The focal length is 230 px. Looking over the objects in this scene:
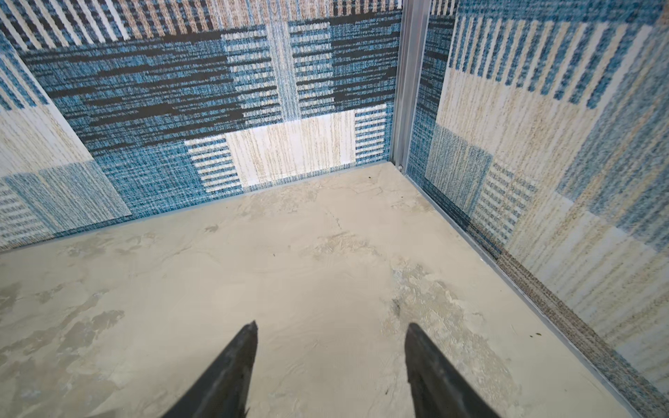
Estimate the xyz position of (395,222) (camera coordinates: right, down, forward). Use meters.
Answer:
(0.106, 0.024, 0.384)

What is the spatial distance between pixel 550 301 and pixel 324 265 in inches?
11.49

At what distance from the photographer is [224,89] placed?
0.394 metres

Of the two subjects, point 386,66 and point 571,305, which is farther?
point 386,66

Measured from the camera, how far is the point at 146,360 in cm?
25.5

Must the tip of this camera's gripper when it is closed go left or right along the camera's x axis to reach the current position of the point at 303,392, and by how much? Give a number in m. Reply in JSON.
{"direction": "left", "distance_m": 0.025}

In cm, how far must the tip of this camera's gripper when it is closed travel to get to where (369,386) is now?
17.6

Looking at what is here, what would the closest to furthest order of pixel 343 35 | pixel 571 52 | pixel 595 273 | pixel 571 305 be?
pixel 571 52 → pixel 595 273 → pixel 571 305 → pixel 343 35

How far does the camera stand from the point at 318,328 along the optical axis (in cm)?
26.8

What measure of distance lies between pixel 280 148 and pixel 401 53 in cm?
28.1

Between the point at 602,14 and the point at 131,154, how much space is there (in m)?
0.612

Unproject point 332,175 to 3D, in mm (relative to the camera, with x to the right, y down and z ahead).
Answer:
(4, -62, 495)

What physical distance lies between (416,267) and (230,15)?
0.430m

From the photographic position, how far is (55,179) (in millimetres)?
391

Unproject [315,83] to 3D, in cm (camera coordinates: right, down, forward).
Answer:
(-2.7, -21.0, 42.9)

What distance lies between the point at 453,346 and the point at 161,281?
376mm

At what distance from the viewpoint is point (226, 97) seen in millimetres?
400

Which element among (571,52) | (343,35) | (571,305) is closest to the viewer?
(571,52)

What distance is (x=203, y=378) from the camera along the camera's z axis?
0.067 m

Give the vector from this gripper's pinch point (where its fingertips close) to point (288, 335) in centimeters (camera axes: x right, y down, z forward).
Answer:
(-4.7, 8.6, 17.1)

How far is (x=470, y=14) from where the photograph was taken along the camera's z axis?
312 millimetres

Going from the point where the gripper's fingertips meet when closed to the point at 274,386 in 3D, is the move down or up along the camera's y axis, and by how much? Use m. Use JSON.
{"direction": "down", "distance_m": 0.115}

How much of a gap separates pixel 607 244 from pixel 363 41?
415 millimetres

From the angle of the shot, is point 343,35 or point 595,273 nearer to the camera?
point 595,273

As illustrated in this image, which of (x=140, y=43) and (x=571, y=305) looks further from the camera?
(x=140, y=43)

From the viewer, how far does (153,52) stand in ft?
1.124

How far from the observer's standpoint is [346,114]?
47.7cm
